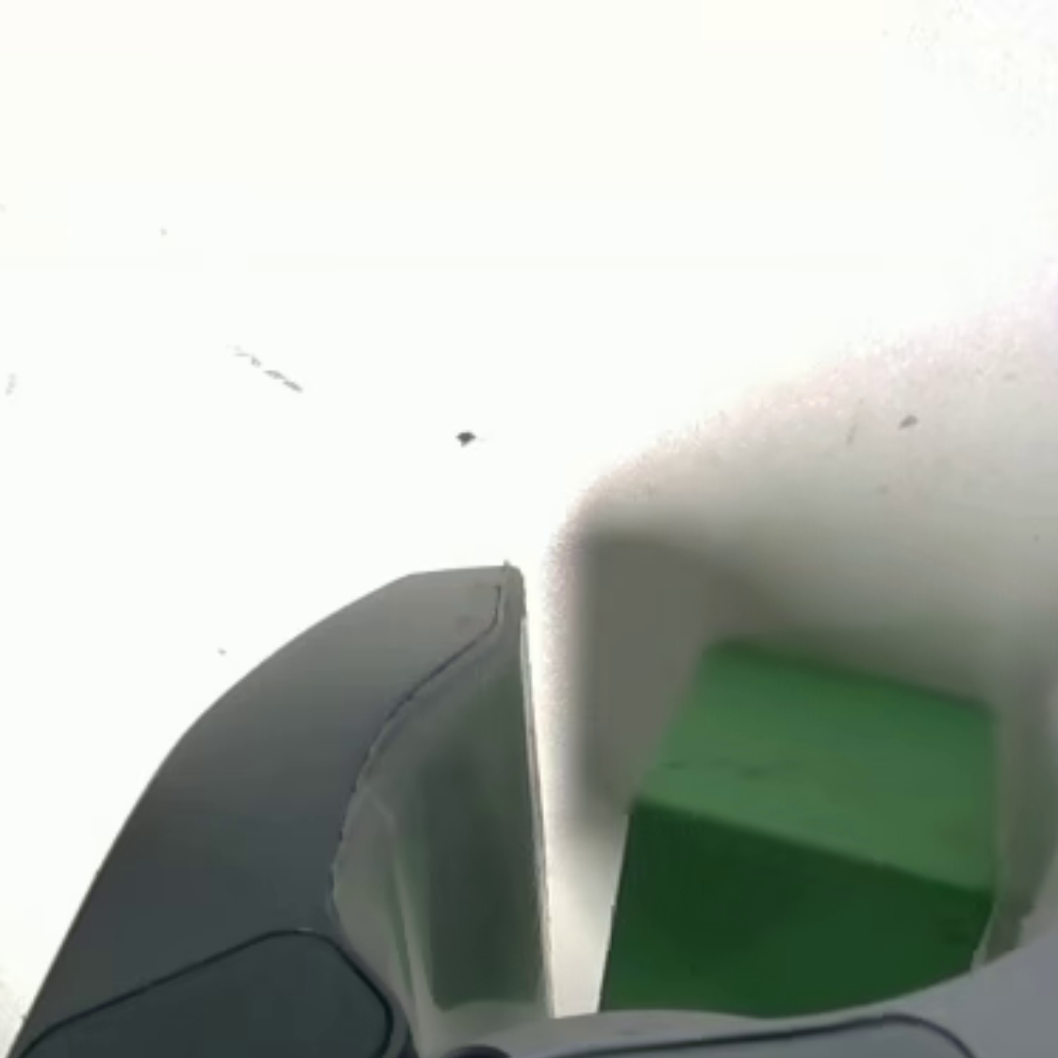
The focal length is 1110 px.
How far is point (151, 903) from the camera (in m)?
0.078
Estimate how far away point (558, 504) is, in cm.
15.5
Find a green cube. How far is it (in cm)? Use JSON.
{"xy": [813, 833], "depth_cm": 11.7}
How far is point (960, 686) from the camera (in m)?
0.147
